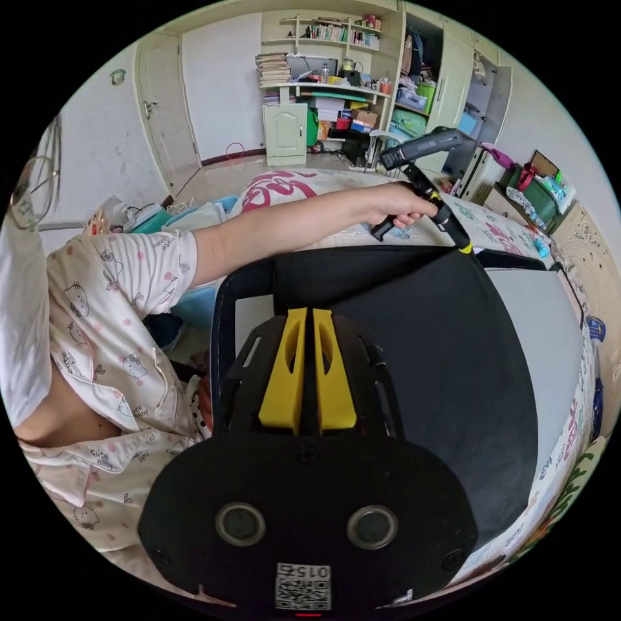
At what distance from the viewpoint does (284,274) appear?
0.220 metres

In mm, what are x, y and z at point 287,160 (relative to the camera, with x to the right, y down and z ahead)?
(-280, -1883, 1755)

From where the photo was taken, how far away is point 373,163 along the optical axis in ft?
5.636

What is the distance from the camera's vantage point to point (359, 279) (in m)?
0.227

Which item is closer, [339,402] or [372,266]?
[339,402]

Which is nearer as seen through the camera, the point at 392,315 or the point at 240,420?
the point at 240,420

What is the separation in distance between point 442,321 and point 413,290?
0.055 metres

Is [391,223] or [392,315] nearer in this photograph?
[392,315]

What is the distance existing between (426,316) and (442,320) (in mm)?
25

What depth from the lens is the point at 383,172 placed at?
72.22 inches

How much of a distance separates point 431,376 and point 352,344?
0.138 m

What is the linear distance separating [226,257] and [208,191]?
6.647 ft

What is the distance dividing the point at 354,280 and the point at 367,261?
0.038 meters

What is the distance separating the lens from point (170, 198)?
1.276 metres

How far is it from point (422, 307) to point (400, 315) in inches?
1.46

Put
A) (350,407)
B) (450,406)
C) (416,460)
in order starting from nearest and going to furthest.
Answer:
(416,460), (350,407), (450,406)

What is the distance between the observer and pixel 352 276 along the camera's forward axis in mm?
228

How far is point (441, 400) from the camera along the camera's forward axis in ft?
0.494

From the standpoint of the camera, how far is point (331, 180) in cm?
38.2

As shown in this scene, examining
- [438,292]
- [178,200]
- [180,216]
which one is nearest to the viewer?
[438,292]

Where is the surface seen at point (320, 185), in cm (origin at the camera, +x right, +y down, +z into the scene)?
(2.4, -30.2, 36.6)

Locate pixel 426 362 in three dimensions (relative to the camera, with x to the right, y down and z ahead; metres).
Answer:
(0.124, 0.052, 0.168)

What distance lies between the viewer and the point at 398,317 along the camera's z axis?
188mm
